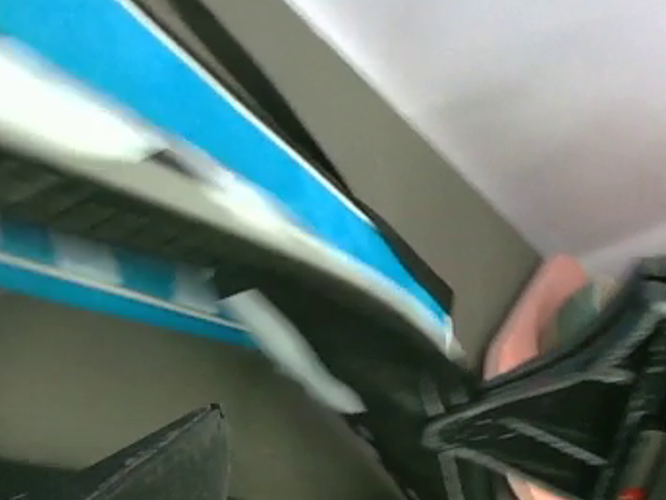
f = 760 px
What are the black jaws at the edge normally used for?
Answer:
Gripping and holding objects.
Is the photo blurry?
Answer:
Yes, it's blurry.
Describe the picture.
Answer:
A blurry, tilted close-up shows black gripper parts near a dark, ridged item with blue and white areas around it, a pinkish shape on the right, and a grey and pale background.
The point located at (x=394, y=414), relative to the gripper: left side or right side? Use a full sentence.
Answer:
The lateral correction needed for the point located at (x=394, y=414) is to the left.
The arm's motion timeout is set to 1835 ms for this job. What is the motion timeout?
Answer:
1835 ms
